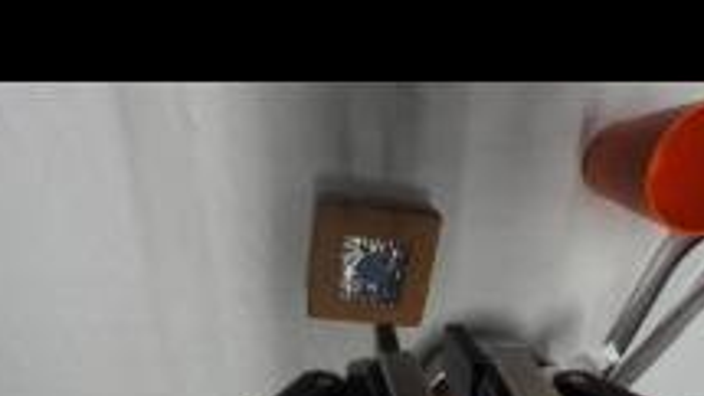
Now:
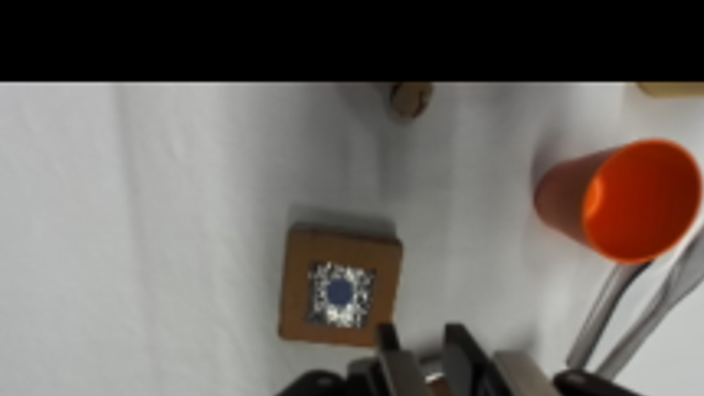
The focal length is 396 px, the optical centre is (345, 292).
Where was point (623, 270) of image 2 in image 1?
[676, 241]
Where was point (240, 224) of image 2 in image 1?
[265, 196]
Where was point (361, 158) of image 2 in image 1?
[395, 122]
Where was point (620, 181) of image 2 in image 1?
[683, 141]
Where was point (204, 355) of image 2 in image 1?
[230, 334]
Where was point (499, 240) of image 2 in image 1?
[542, 210]
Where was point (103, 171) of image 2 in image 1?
[118, 141]
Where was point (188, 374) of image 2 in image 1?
[213, 354]
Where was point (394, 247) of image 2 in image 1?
[431, 218]
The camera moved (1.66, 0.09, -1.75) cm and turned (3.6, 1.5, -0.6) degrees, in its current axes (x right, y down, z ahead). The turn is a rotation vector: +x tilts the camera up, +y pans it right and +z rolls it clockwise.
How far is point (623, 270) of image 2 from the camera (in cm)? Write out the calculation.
Same point in image 1: (676, 241)
Lens distortion: small
Corrected for the turn = (676, 241) rotated by (-3.6, -1.5, 0.6) degrees = (657, 270)
Disparity in x = 657 − 623 = 34 px
Pixels from centre = 657 − 345 = 312 px
Depth = (focal length × move right − pixels from centre × move ahead) / disparity = (396 × 1.66 − 312 × (-1.75)) / 34 = (657.36 − (-546)) / 34 = 1203.36 / 34 = 35.4 cm
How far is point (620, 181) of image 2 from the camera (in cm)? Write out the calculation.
Same point in image 1: (683, 141)
Lens distortion: small
Corrected for the turn = (683, 141) rotated by (-3.6, -1.5, 0.6) degrees = (660, 175)
Disparity in x = 660 − 620 = 40 px
Pixels from centre = 660 − 345 = 315 px
Depth = (focal length × move right − pixels from centre × move ahead) / disparity = (396 × 1.66 − 315 × (-1.75)) / 40 = (657.36 − (-551.25)) / 40 = 1208.61 / 40 = 30.2 cm
